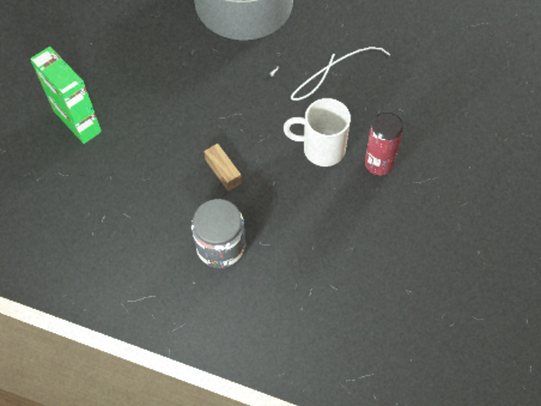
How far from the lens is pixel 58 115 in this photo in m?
1.516

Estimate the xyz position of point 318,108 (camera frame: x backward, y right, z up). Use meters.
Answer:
(-1.427, 0.084, 0.164)

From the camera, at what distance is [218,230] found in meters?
1.300

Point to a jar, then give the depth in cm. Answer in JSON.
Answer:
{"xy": [219, 232], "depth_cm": 129.8}

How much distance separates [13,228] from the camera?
55.98 inches

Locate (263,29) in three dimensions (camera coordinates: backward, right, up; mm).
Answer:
(-1574, -13, 332)

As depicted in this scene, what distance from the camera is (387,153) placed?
138.5 cm

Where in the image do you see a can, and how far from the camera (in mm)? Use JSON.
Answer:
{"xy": [383, 143], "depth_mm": 1354}

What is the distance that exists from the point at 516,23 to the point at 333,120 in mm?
458

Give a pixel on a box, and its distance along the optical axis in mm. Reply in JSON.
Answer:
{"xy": [66, 94], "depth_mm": 1354}

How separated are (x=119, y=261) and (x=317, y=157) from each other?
380 mm

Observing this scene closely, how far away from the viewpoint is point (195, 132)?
1.501m

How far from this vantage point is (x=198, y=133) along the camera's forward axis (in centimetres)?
150.0

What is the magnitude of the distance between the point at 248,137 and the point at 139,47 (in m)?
0.288

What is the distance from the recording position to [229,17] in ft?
5.028

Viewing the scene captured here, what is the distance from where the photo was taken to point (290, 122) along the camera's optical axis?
141.3 centimetres
